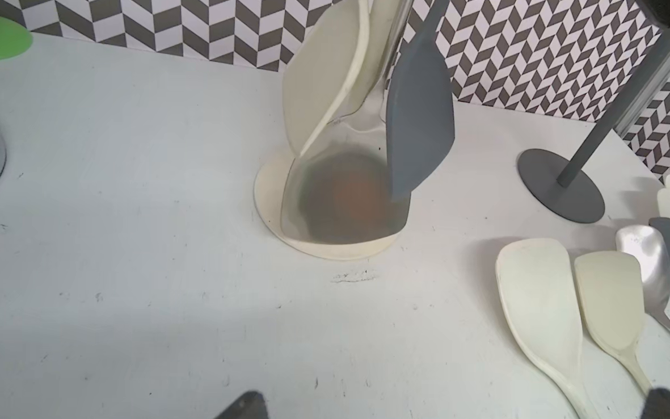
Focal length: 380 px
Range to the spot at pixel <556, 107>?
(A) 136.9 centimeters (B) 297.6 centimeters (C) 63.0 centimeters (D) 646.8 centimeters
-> C
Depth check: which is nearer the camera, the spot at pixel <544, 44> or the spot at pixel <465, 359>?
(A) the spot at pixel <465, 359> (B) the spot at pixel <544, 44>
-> A
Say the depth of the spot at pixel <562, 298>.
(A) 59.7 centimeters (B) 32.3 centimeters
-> B
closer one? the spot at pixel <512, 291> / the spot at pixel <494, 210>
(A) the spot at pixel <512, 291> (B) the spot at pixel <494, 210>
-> A
